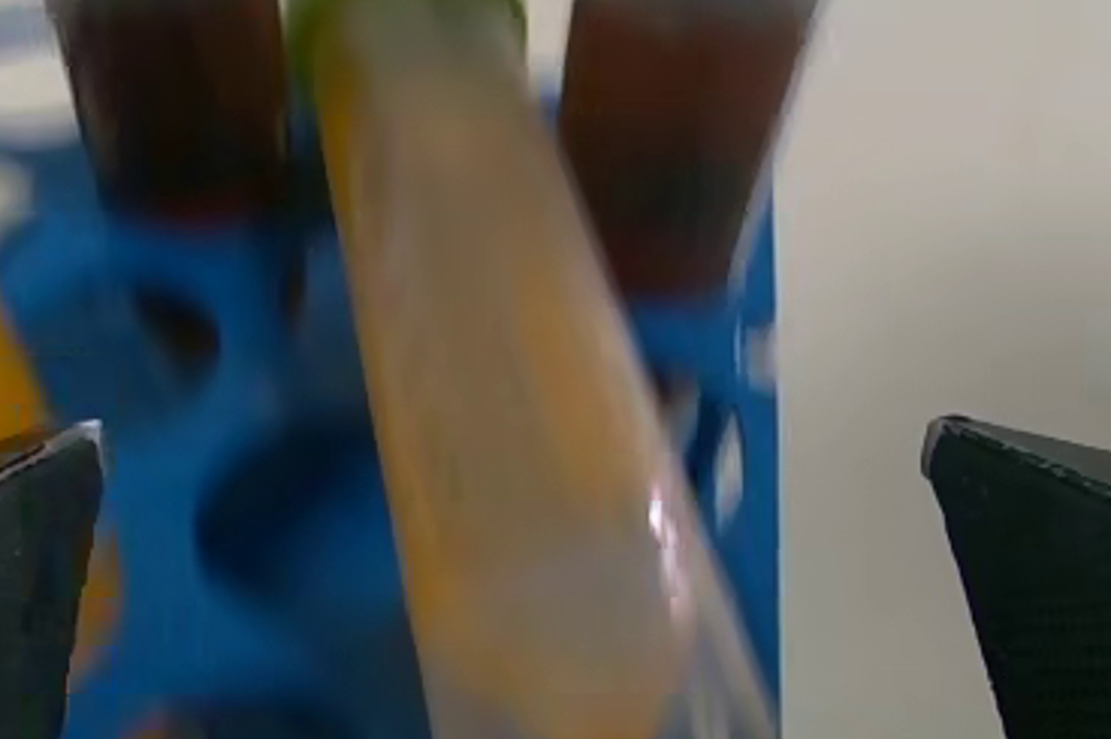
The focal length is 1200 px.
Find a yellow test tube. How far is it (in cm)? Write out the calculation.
Location: (511, 429)
Endpoints: (372, 409), (635, 357)
Size in pixels = sqrt((635 - 372)^2 + (409 - 357)^2) = 268 px
Real size: about 2.7 cm
Depth = focal length * real size / size in pixels = 1200 * 2.7 / 268 = 12.1 cm
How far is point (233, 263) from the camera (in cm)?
16.3
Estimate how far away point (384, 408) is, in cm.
12.0
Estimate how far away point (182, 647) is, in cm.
12.2
